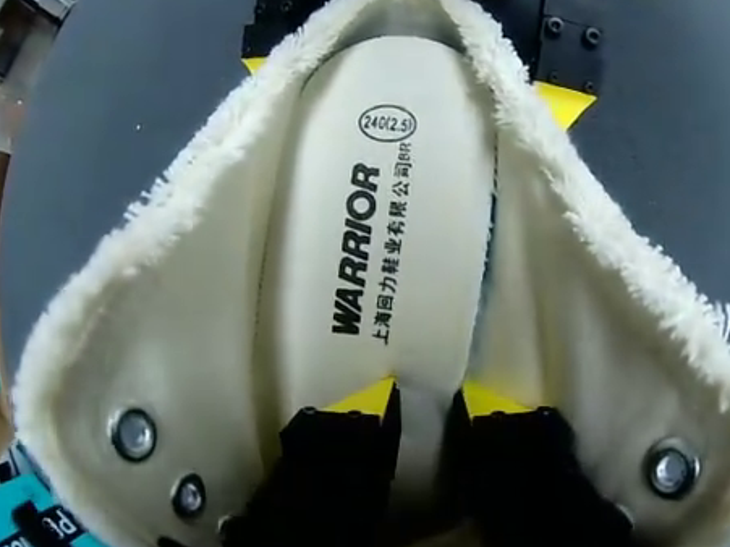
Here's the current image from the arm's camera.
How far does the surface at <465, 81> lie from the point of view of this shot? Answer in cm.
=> 8.4
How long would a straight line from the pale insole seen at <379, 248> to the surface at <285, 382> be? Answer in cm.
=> 4.9
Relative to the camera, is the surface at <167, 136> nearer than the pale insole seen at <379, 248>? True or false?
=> false
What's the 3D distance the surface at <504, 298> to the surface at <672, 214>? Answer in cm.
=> 9.5
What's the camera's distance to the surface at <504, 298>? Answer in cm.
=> 8.5
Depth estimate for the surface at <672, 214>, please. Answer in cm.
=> 9.8
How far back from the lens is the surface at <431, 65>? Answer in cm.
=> 8.6
